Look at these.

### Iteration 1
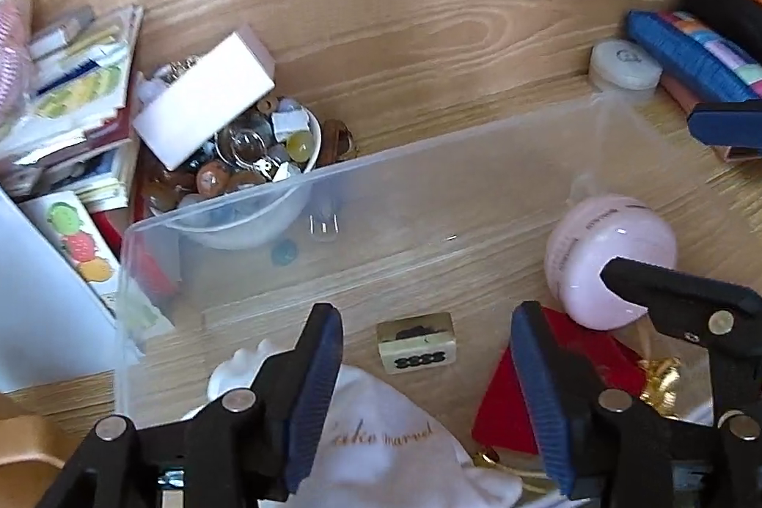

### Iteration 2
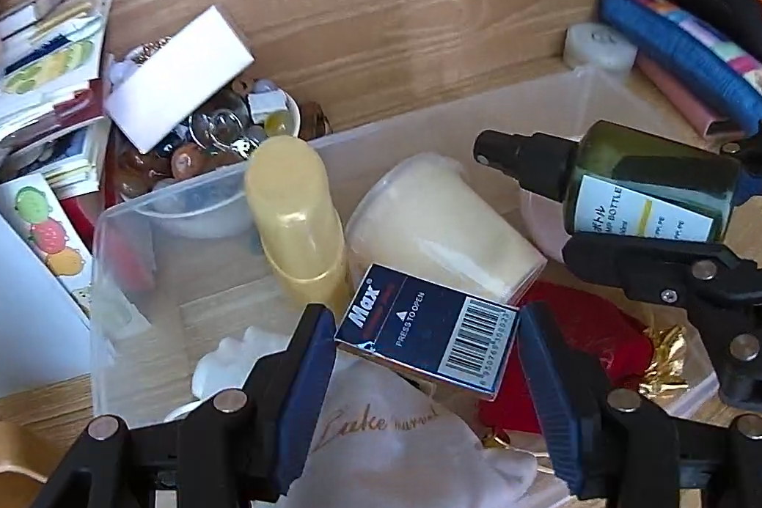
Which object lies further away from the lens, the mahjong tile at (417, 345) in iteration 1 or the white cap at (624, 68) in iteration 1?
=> white cap
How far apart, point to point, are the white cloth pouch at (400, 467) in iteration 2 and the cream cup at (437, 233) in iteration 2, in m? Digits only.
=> 0.089
